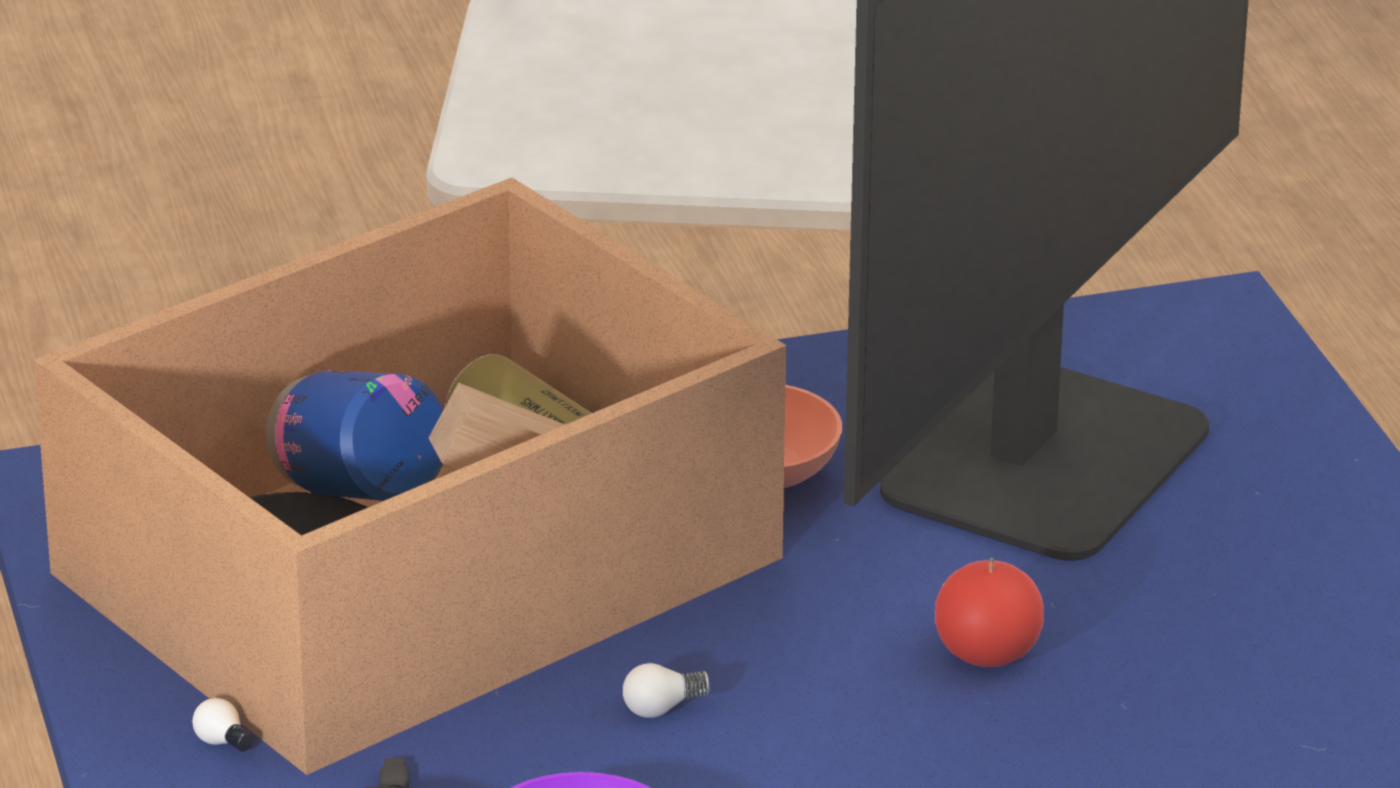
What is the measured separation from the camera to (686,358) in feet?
10.518

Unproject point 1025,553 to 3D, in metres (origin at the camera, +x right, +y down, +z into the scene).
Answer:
(0.224, 0.110, 3.227)

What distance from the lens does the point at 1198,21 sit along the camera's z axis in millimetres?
3342

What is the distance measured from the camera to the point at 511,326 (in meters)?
3.370

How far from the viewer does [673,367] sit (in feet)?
10.571

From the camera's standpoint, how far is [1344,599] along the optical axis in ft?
10.436

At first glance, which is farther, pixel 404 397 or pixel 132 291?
pixel 132 291

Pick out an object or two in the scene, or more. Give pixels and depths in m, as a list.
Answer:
- monitor [1003,235]: 3.135 m
- jar [355,434]: 3.114 m

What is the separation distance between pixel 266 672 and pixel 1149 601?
61.0 centimetres

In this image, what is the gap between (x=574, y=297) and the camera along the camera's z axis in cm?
329.1

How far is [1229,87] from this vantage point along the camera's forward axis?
343.2 cm

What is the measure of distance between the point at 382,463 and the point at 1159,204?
24.53 inches

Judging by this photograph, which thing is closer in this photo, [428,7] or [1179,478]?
[1179,478]

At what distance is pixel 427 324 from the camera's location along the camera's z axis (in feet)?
10.876

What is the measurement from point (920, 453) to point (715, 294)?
1615 millimetres

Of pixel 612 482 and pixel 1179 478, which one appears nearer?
pixel 612 482

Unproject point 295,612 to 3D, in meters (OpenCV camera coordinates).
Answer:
(-0.254, 0.137, 2.940)

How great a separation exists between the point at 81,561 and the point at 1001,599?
0.620 metres
